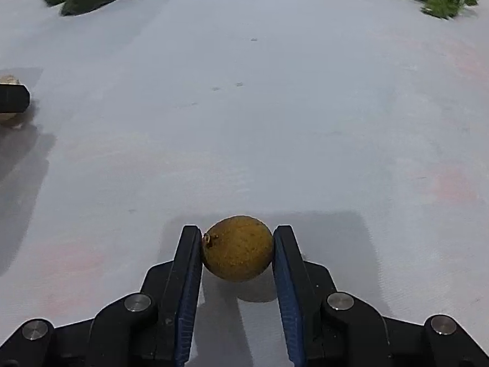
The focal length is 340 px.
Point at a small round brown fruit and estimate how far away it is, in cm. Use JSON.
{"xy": [238, 246], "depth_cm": 11.0}
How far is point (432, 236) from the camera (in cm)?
13.4
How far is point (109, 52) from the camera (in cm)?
25.0
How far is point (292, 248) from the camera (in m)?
0.104
